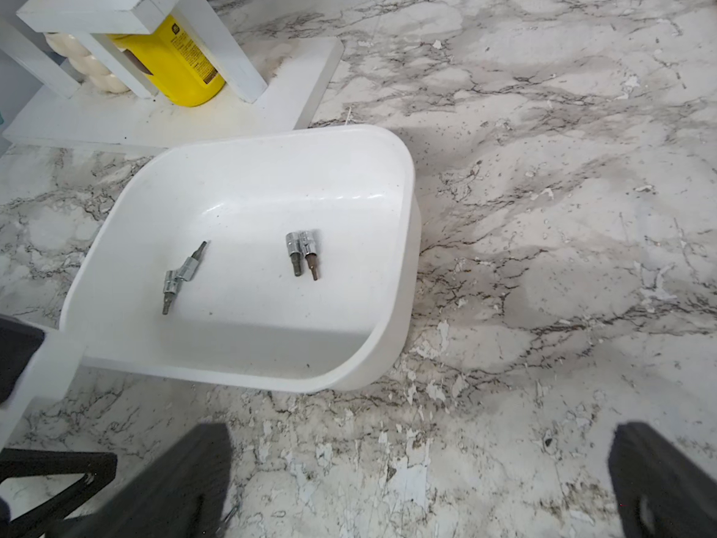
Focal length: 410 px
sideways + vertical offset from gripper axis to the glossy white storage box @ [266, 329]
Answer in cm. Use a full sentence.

To line the gripper up with the glossy white storage box @ [266, 329] in its own frame, it should move 10.6 centimetres left and 11.6 centimetres down.

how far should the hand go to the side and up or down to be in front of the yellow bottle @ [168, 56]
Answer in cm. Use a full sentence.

The alignment correction needed for the yellow bottle @ [168, 56] in the gripper's own frame is 22.7 centimetres left and 4.1 centimetres up.

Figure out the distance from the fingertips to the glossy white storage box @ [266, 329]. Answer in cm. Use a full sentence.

From the end effector fingertips to the glossy white storage box @ [266, 329] it is 23.2 centimetres.

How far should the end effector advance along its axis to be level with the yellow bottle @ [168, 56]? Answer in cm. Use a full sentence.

Along the tool axis, the yellow bottle @ [168, 56] sits beyond the tool tip by 33.8 centimetres.

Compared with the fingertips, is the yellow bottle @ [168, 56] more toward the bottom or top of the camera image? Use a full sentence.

The yellow bottle @ [168, 56] is nearer the top of the camera image than the fingertips.

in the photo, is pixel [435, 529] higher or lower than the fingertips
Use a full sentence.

Pixel [435, 529] is lower in the photo.

